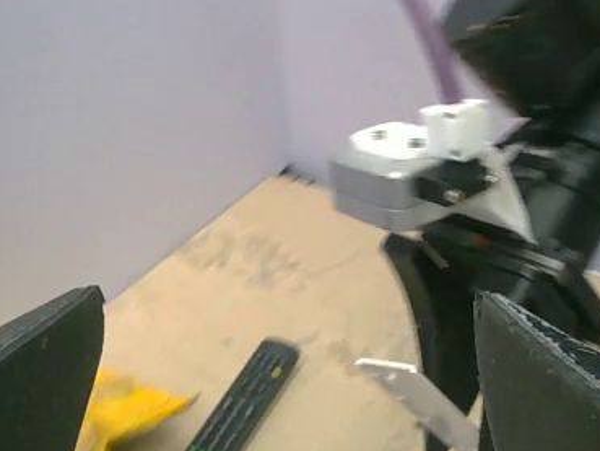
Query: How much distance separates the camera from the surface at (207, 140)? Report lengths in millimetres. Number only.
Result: 910
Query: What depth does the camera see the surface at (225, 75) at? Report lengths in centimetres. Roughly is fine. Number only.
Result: 90
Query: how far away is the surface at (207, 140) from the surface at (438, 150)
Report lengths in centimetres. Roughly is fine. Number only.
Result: 72
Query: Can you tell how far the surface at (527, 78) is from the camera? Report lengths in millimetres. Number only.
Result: 270
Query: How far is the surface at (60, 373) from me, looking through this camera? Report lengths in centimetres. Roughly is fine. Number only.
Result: 13
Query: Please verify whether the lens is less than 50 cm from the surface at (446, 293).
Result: Yes.
